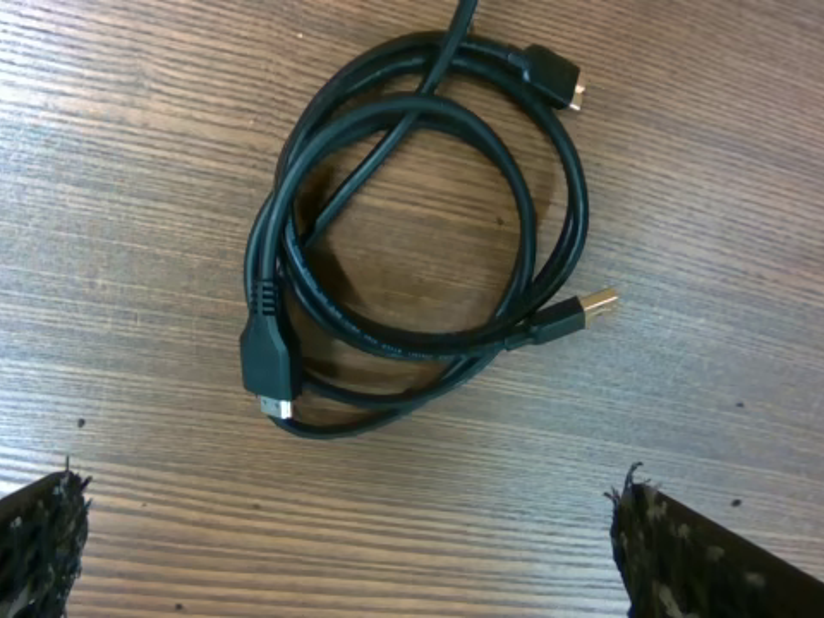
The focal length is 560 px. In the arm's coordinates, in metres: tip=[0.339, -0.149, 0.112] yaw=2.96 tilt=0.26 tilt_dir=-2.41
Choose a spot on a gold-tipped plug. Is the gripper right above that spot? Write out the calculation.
Gold-tipped plug: pixel (591, 309)
Going straight down, the gripper lands at: (303, 318)
Error right in the picture ~ 0.097 m
Error up in the picture ~ 0.010 m
Picture right, in the arm's axes = (cos(yaw), sin(yaw)) = (cos(2.96), sin(2.96)) = (-0.984, 0.181)
Picture up, in the arm's axes = (-sin(yaw), cos(yaw)) = (-0.181, -0.984)
Move = error right * picture right + error up * picture up = 0.097 * (-0.984, 0.181) + 0.010 * (-0.181, -0.984) = (-0.097, 0.008) m
Goal = tip + move = (0.339, -0.149) + (-0.097, 0.008) = (0.242, -0.141) m
Length of the move = sqrt((-0.097)**2 + 0.008**2) = 0.097 m
Lined up (within 0.02 m)? 0.097 >= 0.02, so no
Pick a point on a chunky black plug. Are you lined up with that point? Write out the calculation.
Chunky black plug: pixel (268, 359)
Going straight down, the gripper lands at: (303, 318)
Error right in the picture ~ -0.013 m
Error up in the picture ~ -0.005 m
Picture right, in the arm's axes = (cos(yaw), sin(yaw)) = (cos(2.96), sin(2.96)) = (-0.984, 0.181)
Picture up, in the arm's axes = (-sin(yaw), cos(yaw)) = (-0.181, -0.984)
Move = error right * picture right + error up * picture up = -0.013 * (-0.984, 0.181) + (-0.005) * (-0.181, -0.984) = (0.014, 0.003) m
Goal = tip + move = (0.339, -0.149) + (0.014, 0.003) = (0.353, -0.146) m
Length of the move = sqrt(0.014**2 + 0.003**2) = 0.014 m
Lined up (within 0.02 m)? 0.014 < 0.02, so yes
